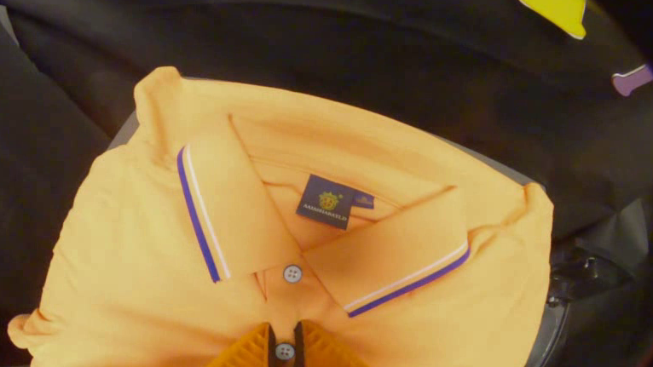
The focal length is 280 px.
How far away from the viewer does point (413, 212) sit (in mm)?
149

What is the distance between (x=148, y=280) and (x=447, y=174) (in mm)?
204

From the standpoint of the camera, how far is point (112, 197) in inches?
5.70

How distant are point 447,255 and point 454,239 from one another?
12 mm

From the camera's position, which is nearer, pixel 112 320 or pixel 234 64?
pixel 112 320

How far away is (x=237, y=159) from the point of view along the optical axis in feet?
0.513

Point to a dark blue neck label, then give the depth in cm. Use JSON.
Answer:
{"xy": [329, 201], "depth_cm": 15.2}

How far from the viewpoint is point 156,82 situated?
0.176 metres

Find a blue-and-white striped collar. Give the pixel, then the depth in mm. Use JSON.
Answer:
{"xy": [217, 248], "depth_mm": 131}

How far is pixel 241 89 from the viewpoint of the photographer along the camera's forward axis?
192mm

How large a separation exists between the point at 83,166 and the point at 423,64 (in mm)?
1109

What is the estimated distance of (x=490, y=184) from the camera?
6.97 inches

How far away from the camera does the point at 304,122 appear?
0.182 m

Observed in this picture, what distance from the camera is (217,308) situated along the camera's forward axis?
12.3 centimetres

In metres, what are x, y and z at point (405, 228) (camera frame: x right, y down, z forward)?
(0.044, 0.027, 0.144)

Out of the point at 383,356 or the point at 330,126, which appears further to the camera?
the point at 330,126

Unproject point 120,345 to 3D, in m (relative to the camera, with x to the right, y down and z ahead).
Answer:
(-0.120, 0.106, 0.098)

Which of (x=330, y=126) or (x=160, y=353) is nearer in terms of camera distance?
(x=160, y=353)

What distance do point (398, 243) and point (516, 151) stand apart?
0.839 meters
